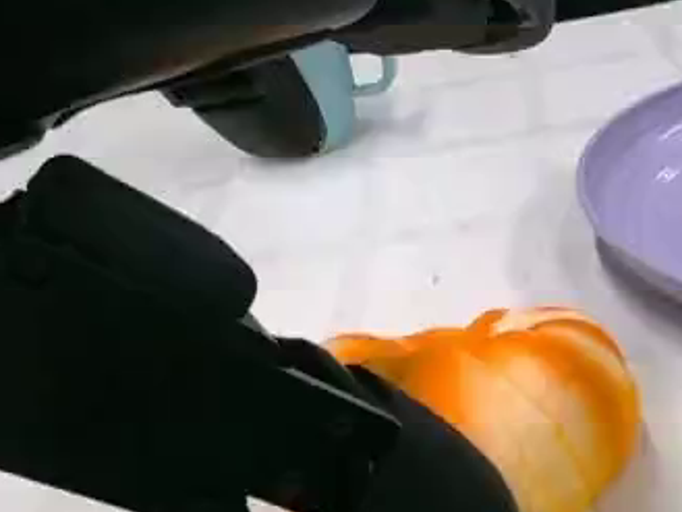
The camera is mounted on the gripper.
distance camera to the surface at (237, 216):
0.425 m
the surface at (552, 486) distance from lens:
0.187 m
the surface at (330, 175) depth value:
0.440 m
